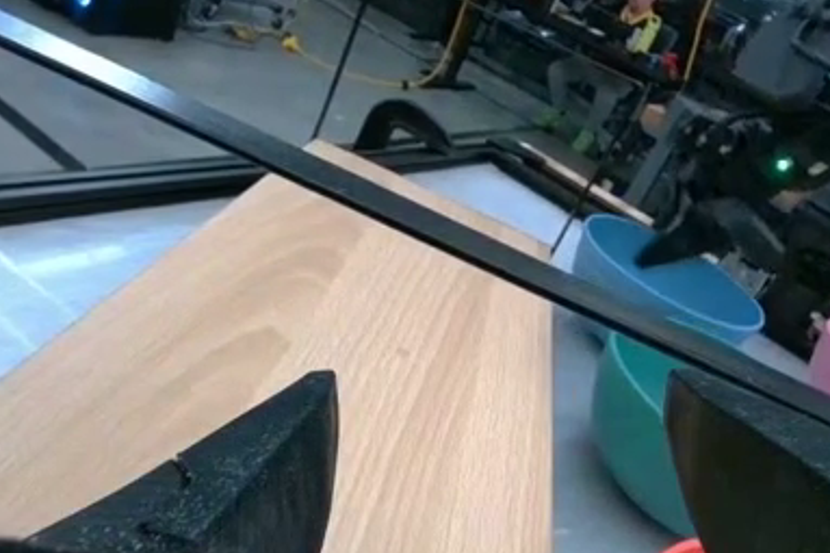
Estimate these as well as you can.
How far apart sideways are the gripper tips and the green bowl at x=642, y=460, and in what direction in mm?

Just about 95 millimeters right.

You're trying to reach the light-brown shelf board at x=295, y=291. Move left or right?

The answer is left.

how far is the light-brown shelf board at x=295, y=291 in front of gripper along the direction its pointing
Answer in mm.

Approx. 243 millimeters.

how far till the fingertips are even with the green bowl
Answer in mm.

218 millimeters in the pointing direction.

